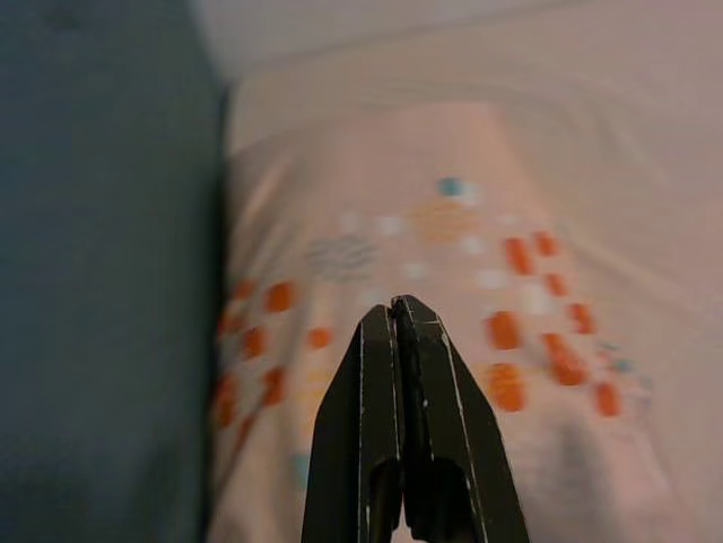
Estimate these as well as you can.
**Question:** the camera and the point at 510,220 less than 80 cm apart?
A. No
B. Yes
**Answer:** B

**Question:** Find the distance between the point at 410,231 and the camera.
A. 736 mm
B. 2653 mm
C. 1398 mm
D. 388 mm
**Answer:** D

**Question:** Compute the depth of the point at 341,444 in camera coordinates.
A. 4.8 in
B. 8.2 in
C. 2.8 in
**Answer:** C

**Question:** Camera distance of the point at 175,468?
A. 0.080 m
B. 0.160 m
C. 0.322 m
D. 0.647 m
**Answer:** C

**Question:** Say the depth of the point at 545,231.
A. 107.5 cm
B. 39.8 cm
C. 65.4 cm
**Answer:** B

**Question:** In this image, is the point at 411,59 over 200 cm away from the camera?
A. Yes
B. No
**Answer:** B

